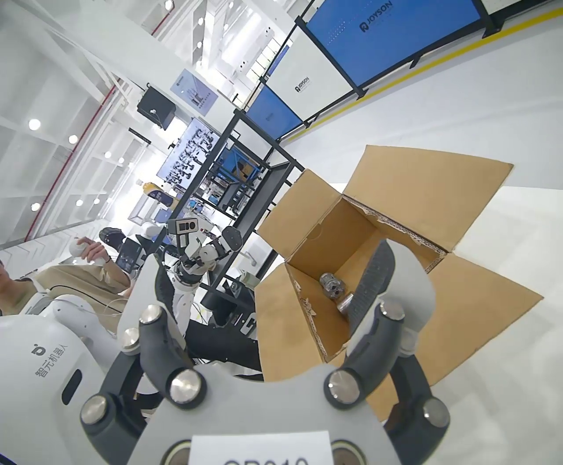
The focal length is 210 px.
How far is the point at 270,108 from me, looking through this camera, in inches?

151.9 in

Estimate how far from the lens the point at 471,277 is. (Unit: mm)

219 mm

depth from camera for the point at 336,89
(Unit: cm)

286.1 cm

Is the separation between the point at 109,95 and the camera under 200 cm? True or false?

false

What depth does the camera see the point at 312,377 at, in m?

0.064 m

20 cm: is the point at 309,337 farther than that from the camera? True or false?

true

